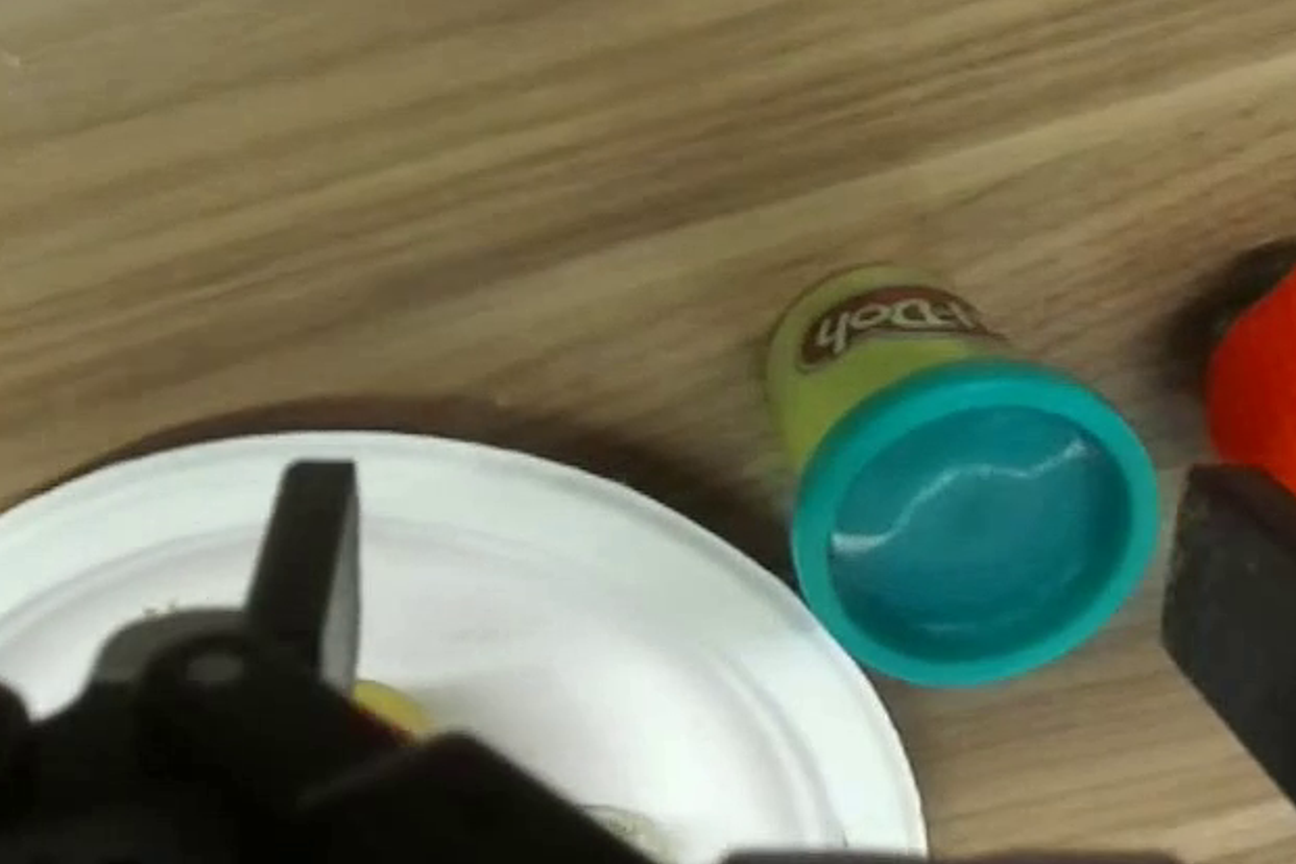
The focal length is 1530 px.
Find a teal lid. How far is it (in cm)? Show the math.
Location: (981, 508)
Opposite edges: (807, 604), (1138, 439)
Apparent size = √((1138 - 807)² + (604 - 439)²) = 370 px
Actual size ≈ 5.0 cm
Depth = focal length × actual size / apparent size = 1530 × 5.0 / 370 = 20.7 cm
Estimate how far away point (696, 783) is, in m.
0.30
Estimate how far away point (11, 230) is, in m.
0.25
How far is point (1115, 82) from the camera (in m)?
0.24
